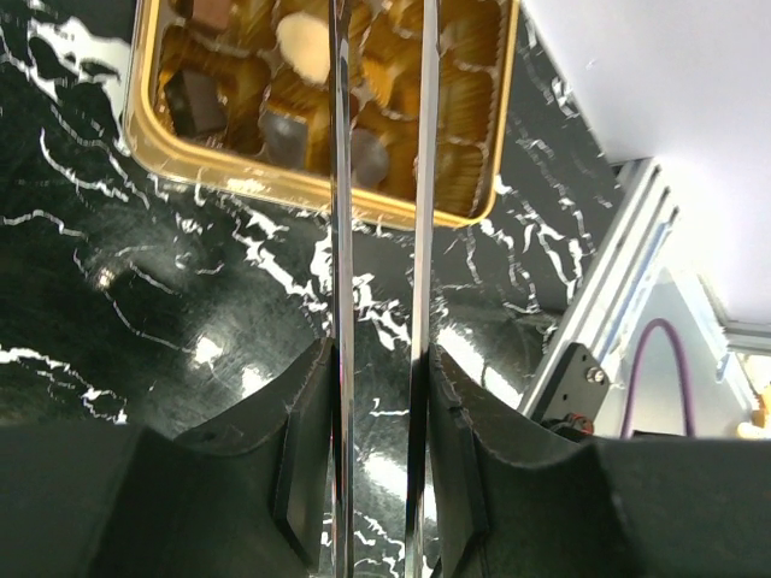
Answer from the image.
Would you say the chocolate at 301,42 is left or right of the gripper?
left

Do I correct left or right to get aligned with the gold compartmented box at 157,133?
left

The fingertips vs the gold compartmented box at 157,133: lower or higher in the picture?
lower

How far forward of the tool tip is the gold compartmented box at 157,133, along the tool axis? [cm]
7.2

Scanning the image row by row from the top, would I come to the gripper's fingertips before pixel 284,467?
yes

